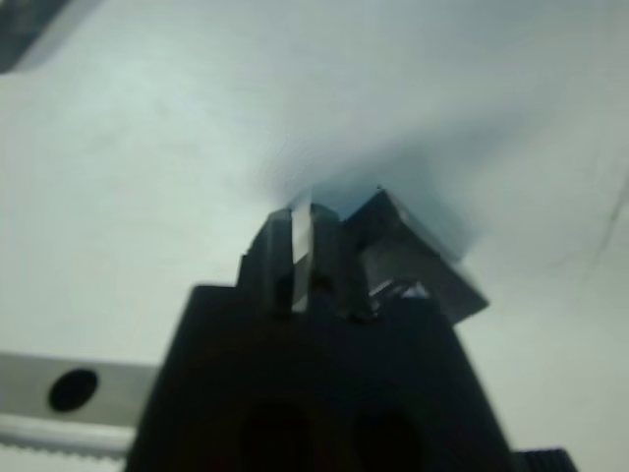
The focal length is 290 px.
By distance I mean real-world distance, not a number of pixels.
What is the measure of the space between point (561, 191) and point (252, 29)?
133 mm

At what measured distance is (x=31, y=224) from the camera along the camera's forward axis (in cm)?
13.4

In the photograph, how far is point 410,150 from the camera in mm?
110

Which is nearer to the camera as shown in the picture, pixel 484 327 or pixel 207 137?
pixel 207 137

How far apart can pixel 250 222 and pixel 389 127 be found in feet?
0.23

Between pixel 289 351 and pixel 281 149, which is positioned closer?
pixel 289 351

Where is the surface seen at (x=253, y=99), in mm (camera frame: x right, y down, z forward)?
(-17, -49, 102)

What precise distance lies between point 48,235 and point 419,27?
17.6 cm

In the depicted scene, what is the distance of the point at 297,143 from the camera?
0.11 m

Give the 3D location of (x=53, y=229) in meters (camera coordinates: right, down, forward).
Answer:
(-0.116, -0.004, 0.135)

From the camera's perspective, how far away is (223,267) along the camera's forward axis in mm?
144

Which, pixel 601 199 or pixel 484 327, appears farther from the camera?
pixel 484 327

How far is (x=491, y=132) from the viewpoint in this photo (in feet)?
0.34

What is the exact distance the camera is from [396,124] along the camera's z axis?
0.344 ft

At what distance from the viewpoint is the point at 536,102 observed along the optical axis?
99 millimetres

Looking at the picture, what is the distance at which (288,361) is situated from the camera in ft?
0.15

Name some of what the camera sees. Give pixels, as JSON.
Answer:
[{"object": "lid", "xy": [418, 257]}]

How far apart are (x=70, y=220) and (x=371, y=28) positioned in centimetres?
14.6
